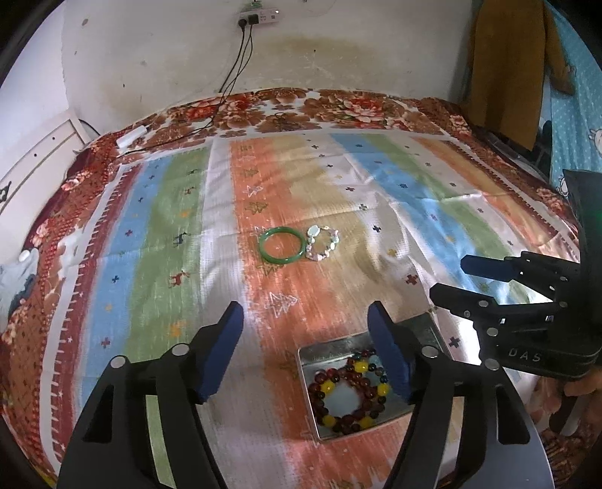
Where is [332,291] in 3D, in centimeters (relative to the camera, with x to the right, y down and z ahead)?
(3.6, 5.8, 30.5)

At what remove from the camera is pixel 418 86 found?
0.908m

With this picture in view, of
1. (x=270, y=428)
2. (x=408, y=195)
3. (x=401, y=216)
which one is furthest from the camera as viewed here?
(x=408, y=195)

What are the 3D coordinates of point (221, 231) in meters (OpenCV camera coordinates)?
(-0.141, -0.028, 0.374)

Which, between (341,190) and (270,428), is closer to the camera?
(270,428)

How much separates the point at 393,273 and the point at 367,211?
141 mm

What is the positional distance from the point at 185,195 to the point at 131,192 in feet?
0.619

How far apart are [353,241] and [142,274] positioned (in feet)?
1.143

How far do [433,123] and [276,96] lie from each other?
2.406 ft

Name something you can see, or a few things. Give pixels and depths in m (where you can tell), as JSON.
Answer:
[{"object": "pale shell bracelet", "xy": [323, 242]}, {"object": "small open metal tin", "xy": [307, 380]}, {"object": "white wall", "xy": [150, 56]}, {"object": "floral blanket", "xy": [338, 105], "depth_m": 0.821}, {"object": "green bangle", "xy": [280, 246]}, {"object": "brown garment", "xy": [504, 63]}]

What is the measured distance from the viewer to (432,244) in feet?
1.202

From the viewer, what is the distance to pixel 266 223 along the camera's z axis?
394 millimetres

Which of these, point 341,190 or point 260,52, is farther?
point 260,52

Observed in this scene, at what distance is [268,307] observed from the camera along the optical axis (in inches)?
11.20

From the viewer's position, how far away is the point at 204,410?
18.4 cm

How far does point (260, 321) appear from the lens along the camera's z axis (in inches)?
10.59

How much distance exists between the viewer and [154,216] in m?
0.395

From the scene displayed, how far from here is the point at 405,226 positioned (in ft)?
1.271
